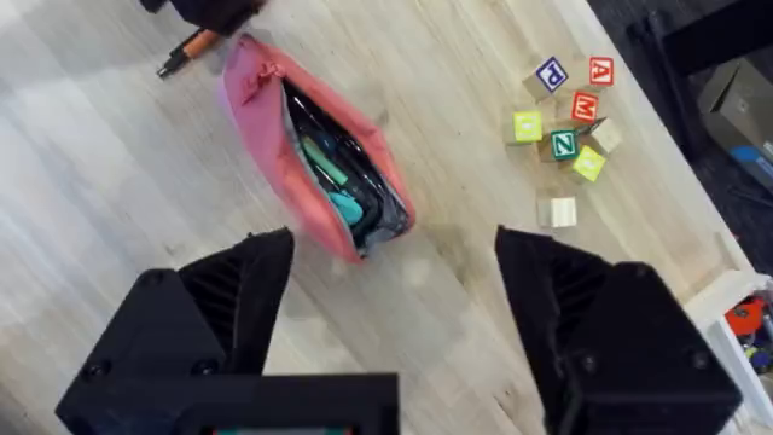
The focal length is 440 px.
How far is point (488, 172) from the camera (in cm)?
48.9
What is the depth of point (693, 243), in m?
0.54
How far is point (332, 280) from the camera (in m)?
0.46
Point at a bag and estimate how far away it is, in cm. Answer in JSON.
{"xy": [315, 145], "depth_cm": 42.2}
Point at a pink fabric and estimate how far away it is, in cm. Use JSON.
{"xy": [259, 65], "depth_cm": 35.2}
